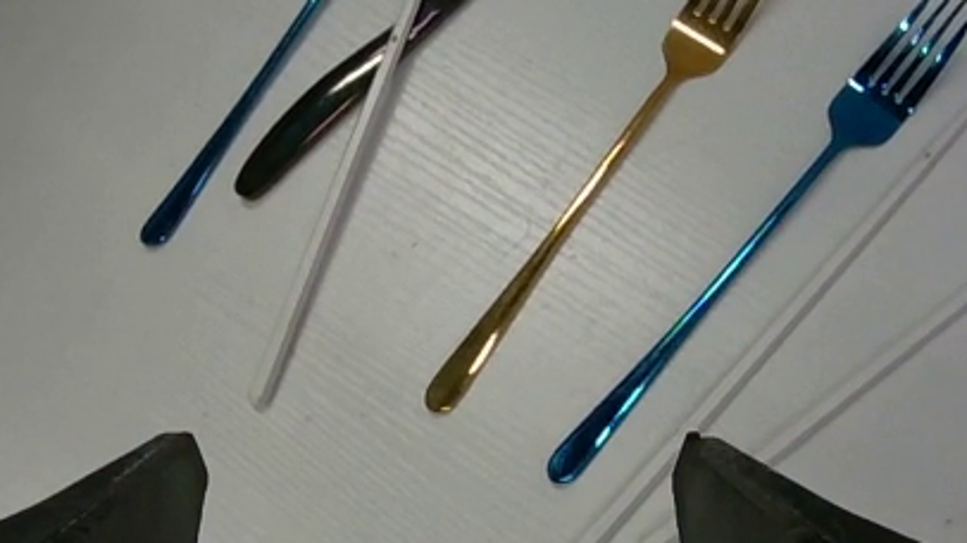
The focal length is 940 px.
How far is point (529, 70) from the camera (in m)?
0.353
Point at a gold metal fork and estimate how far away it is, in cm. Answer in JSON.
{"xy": [703, 36], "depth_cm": 34.2}
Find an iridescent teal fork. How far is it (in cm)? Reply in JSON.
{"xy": [877, 101], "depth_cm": 32.5}
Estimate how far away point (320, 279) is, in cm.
35.0
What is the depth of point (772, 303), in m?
0.319
